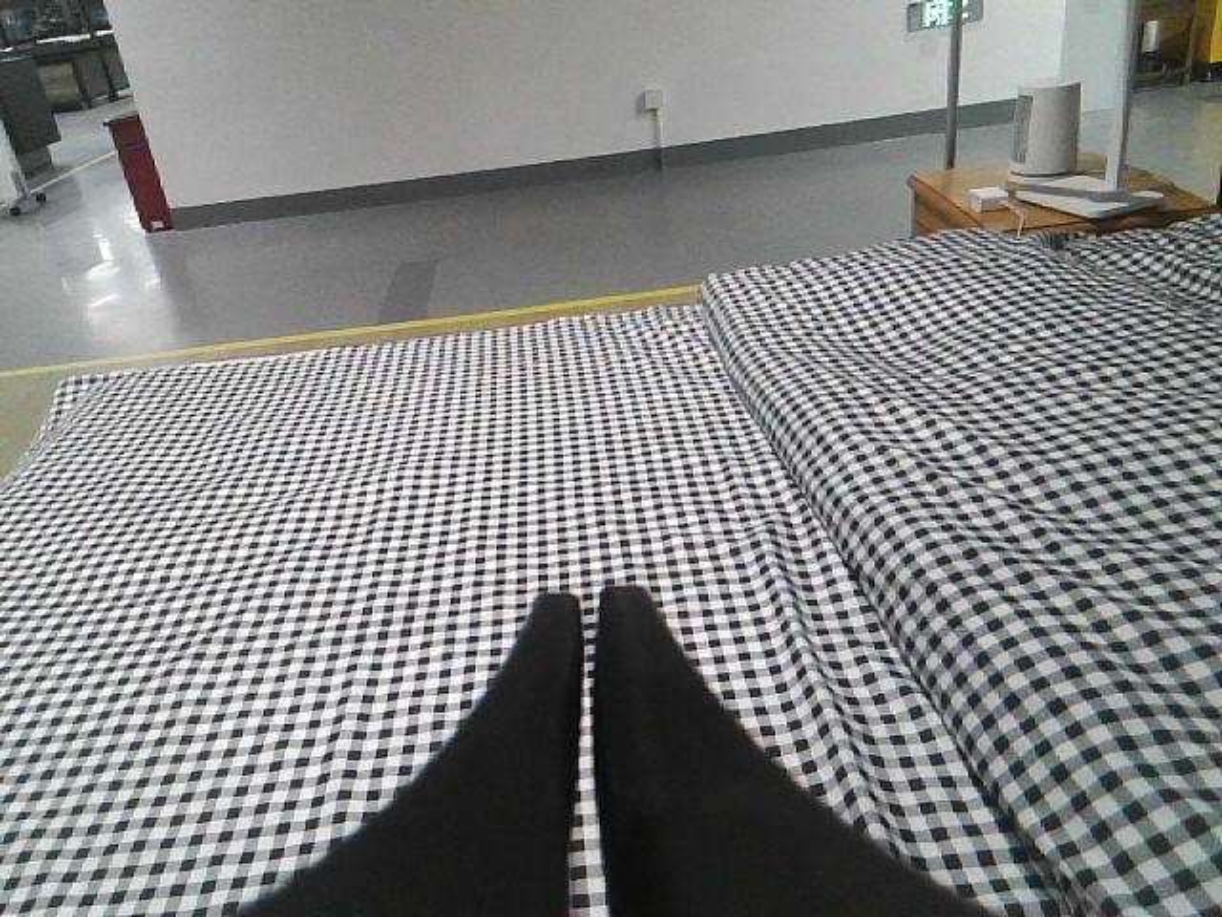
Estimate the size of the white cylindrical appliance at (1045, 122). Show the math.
True size ≈ 17.4 cm
Edge pixels: (1043, 175), (1047, 80)
Apparent size = √((1047 − 1043)² + (175 − 80)²) = 95 px
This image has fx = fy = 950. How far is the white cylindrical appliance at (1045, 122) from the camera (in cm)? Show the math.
Distance = focal length × true size ÷ apparent size = 950 × 17.4 ÷ 95 = 174.0 cm
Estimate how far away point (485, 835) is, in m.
0.068
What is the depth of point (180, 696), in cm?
79.1
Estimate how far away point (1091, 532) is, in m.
0.731
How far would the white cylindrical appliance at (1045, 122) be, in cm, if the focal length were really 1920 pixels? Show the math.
Distance = focal length × true size ÷ apparent size = 1920 × 17.4 ÷ 95 = 351.7 cm
